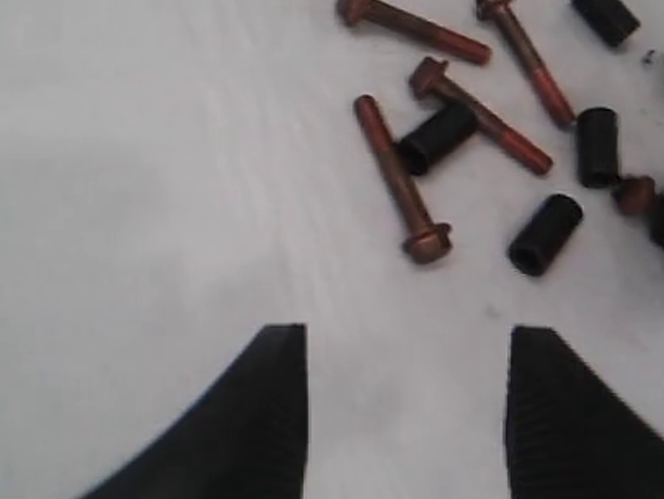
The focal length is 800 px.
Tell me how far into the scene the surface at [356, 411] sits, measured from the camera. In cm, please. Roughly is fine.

29 cm

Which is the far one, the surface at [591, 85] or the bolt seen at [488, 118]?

the surface at [591, 85]

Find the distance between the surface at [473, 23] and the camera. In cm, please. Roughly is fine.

38 cm

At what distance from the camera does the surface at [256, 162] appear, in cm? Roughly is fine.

32 cm

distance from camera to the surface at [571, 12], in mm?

415 mm

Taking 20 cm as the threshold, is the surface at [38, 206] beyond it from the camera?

yes

